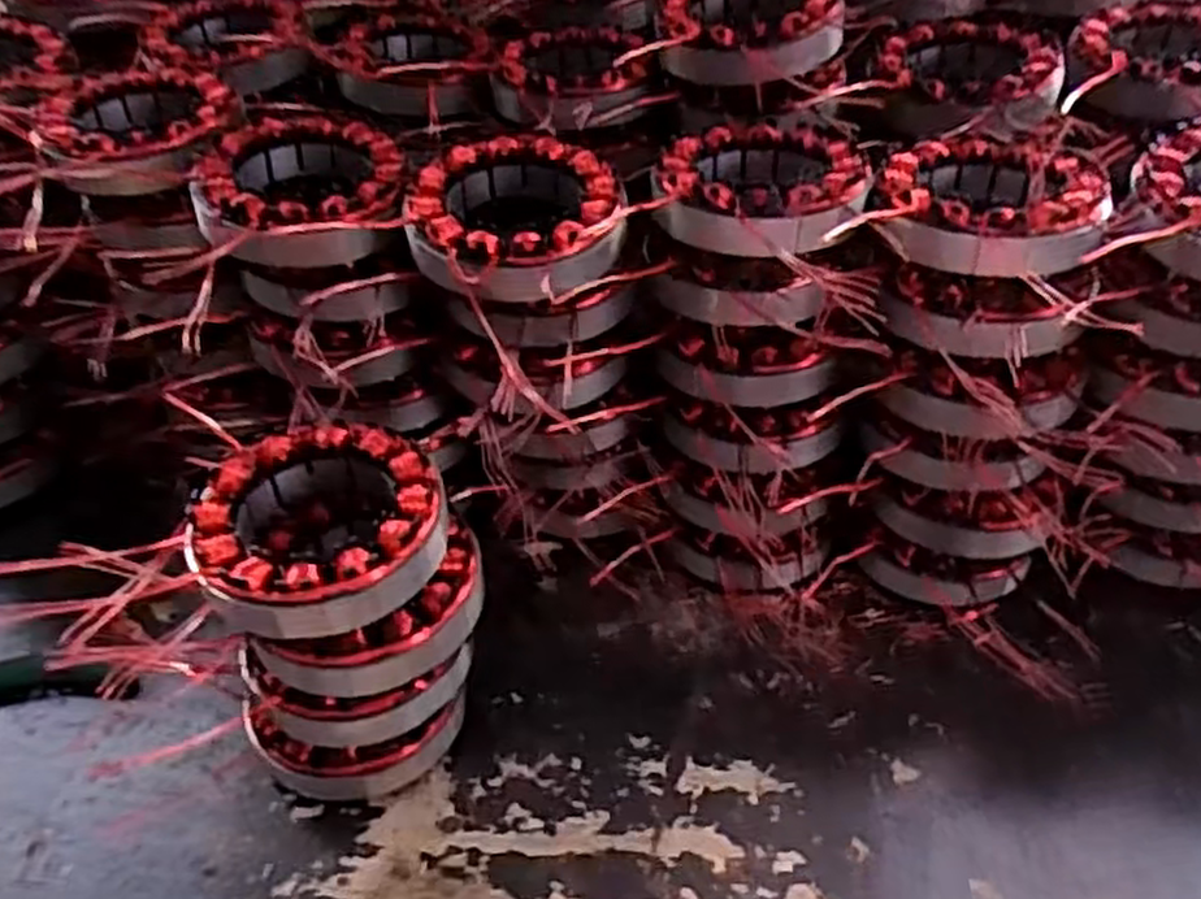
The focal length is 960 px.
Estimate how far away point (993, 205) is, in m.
0.365
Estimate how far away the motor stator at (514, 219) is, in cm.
38.5
